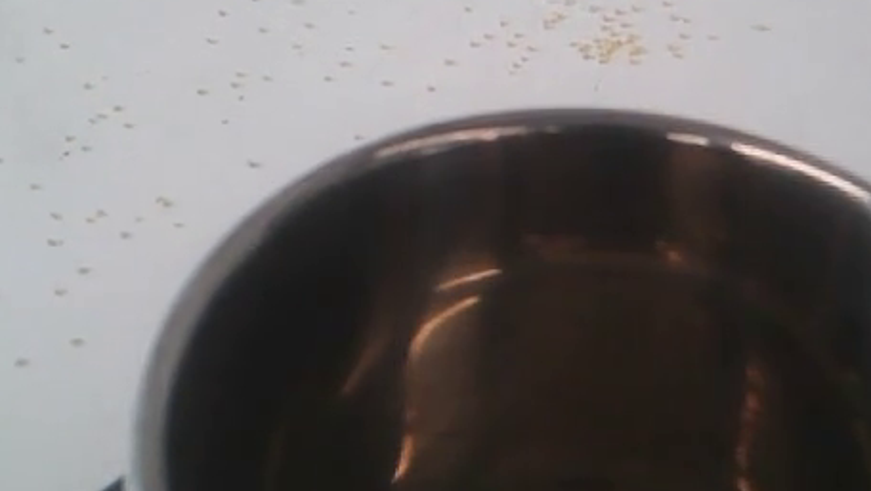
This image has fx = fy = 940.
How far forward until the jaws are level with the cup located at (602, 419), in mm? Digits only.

6

